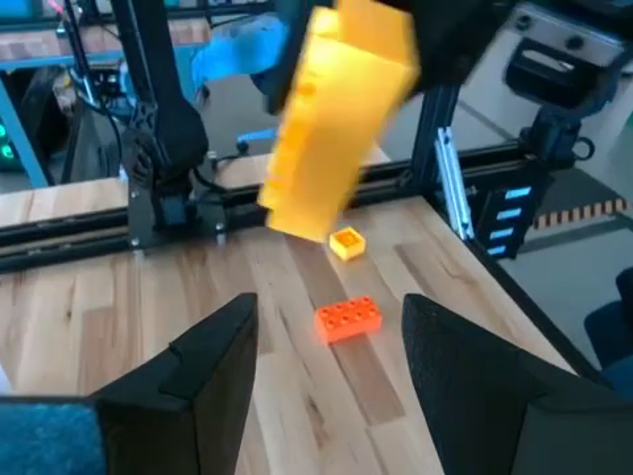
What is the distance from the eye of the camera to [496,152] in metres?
0.71

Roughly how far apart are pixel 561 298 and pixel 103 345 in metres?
1.74

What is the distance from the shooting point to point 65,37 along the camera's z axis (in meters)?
1.25

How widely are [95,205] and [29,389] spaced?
0.962 ft

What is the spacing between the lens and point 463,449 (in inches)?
3.11

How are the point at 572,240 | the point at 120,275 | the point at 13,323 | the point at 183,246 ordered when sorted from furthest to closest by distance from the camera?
the point at 572,240 > the point at 183,246 > the point at 120,275 > the point at 13,323

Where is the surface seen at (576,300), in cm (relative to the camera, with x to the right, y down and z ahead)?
(101.8, 24.6, 170.2)

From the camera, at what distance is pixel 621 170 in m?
2.47

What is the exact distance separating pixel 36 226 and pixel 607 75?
621 millimetres

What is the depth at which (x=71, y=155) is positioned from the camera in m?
2.05

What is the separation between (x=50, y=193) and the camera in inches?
24.88

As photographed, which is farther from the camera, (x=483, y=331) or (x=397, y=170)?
(x=397, y=170)

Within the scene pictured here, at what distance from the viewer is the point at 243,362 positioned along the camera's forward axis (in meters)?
0.08

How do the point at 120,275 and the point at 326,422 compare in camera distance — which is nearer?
the point at 326,422

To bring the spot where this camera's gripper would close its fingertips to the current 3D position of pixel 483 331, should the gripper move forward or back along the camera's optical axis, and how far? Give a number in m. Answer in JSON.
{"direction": "back", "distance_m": 0.025}

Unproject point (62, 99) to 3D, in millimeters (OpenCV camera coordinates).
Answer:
(-1509, -818, 2463)

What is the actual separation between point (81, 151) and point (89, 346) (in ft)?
6.44

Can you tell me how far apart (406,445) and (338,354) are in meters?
0.11

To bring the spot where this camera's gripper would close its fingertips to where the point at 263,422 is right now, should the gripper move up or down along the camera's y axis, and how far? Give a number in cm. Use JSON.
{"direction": "down", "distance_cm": 14.8}

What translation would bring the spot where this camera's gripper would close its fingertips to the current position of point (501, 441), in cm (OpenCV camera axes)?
(2.4, 1.2, -4.2)

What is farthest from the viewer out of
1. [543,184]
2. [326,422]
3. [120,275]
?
[543,184]

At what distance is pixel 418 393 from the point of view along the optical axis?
9.8 cm

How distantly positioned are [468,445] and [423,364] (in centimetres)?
2.0

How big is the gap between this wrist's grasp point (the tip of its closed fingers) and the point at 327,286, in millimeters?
404

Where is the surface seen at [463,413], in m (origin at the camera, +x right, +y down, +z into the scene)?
(0.027, 0.032, 0.079)

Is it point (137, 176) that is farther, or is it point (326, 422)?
point (137, 176)

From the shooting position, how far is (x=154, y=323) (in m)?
0.46
